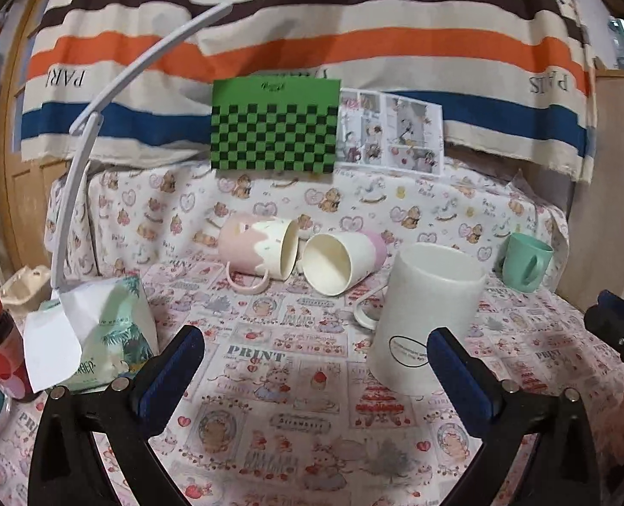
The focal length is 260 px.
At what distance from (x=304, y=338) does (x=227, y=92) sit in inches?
12.64

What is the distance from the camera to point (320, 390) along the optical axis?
195 mm

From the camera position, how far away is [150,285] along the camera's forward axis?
0.312 metres

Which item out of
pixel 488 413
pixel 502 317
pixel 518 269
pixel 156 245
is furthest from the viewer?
pixel 156 245

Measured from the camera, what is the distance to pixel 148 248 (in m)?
0.417

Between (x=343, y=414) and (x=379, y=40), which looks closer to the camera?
(x=343, y=414)

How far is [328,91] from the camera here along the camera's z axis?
0.295m

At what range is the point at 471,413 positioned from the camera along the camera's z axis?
6.0cm

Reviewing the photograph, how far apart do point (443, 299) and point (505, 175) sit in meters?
0.522

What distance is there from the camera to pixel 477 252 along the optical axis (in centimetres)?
41.6

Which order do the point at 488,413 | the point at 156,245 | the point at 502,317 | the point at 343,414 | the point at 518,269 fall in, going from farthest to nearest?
the point at 156,245 → the point at 518,269 → the point at 502,317 → the point at 343,414 → the point at 488,413

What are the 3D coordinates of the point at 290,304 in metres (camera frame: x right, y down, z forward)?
(-0.026, 0.061, 0.307)

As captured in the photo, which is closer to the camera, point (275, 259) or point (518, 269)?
point (275, 259)

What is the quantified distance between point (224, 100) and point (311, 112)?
4.73 inches

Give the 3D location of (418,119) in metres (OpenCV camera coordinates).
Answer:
(0.210, -0.263, 0.442)

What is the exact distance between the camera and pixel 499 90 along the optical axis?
1.056ft

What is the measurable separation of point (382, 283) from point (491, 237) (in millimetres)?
240

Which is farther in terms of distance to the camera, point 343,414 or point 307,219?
point 307,219

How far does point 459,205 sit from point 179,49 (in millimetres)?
527

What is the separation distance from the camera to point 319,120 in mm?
314

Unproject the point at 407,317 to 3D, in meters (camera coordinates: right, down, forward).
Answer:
(0.067, 0.046, 0.175)

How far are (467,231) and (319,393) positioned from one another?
1.209ft

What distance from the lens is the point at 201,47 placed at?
315mm
